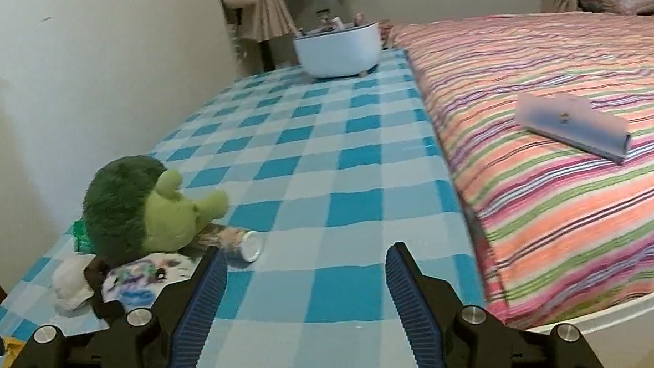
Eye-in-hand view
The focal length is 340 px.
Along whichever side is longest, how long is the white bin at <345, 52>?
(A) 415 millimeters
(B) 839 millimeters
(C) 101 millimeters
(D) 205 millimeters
(D)
